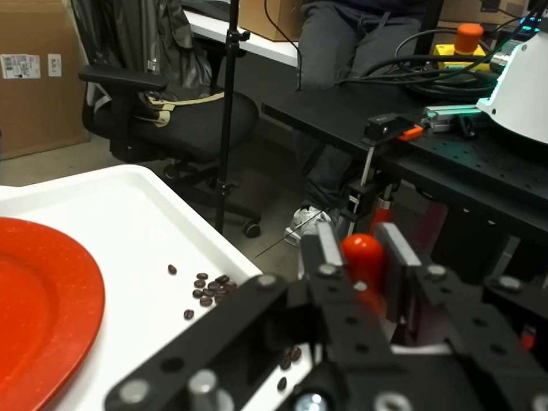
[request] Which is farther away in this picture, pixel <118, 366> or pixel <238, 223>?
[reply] Pixel <238, 223>
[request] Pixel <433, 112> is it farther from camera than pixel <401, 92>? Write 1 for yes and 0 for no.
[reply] 0
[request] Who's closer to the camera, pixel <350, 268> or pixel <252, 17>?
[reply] Pixel <350, 268>
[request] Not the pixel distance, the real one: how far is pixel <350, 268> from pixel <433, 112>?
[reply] 439 millimeters
